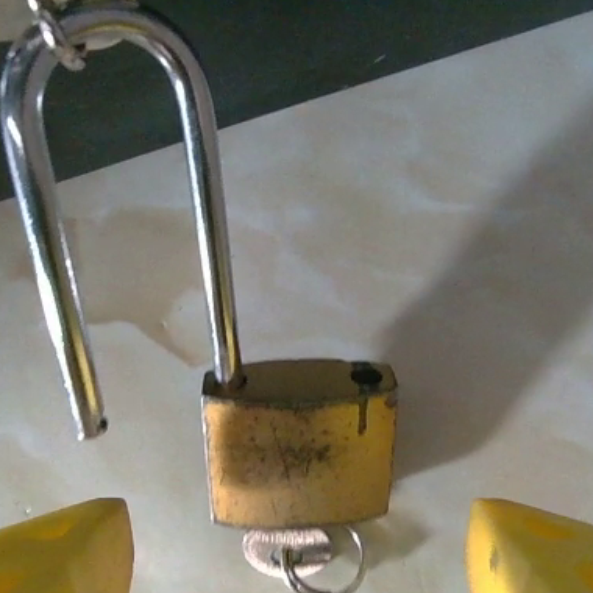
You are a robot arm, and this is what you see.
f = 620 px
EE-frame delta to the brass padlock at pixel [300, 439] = 0.0 centimeters to the right, 1.5 centimeters up and 0.3 centimeters forward
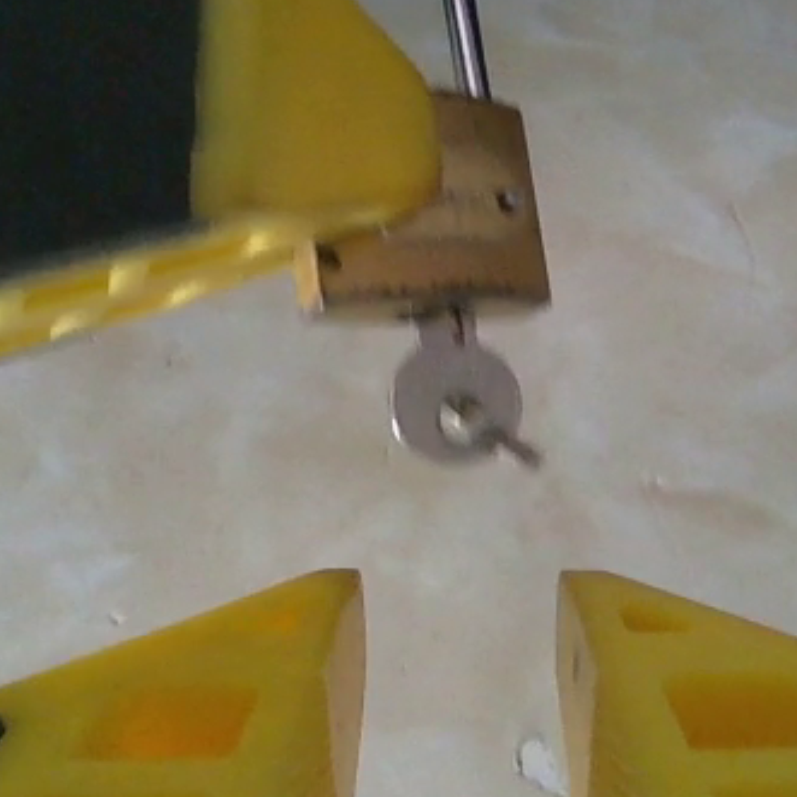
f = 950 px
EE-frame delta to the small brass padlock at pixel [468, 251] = 0.1 centimeters to the right, 2.8 centimeters up and 2.5 centimeters forward
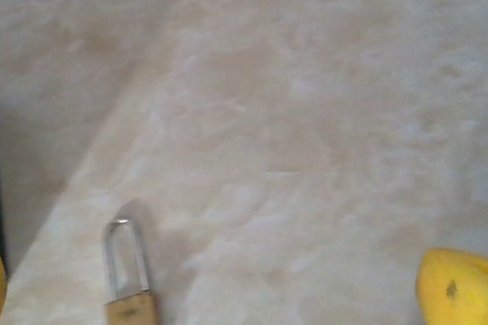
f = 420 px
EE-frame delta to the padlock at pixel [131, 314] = 4.6 centimeters to the left, 14.3 centimeters down and 10.2 centimeters forward
